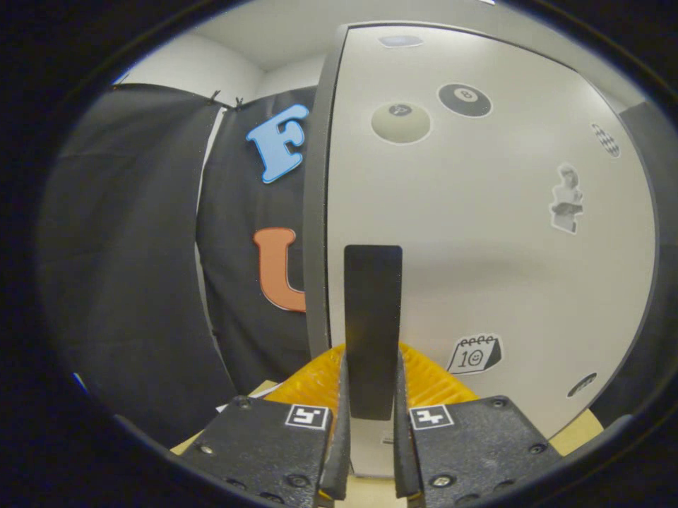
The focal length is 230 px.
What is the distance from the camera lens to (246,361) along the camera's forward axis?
78.1 cm

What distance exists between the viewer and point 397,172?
0.150 m

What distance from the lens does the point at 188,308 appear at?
75.3 centimetres

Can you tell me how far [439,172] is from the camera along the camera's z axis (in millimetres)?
142

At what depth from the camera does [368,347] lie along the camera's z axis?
12.0 cm

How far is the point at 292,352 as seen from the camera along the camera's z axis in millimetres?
713

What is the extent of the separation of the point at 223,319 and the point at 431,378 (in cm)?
91.1

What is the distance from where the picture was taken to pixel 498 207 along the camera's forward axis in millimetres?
132

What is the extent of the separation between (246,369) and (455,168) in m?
1.001

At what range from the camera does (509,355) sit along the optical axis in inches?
5.10

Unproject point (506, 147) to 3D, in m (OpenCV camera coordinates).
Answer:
(0.125, -0.100, 0.127)

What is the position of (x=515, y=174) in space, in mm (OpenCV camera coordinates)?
(129, -72, 127)

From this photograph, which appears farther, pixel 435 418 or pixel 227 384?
pixel 227 384

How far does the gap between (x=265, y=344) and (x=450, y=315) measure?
771mm

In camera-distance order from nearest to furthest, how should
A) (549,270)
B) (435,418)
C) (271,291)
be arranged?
(435,418) → (549,270) → (271,291)

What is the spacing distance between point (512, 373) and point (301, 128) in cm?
94.1
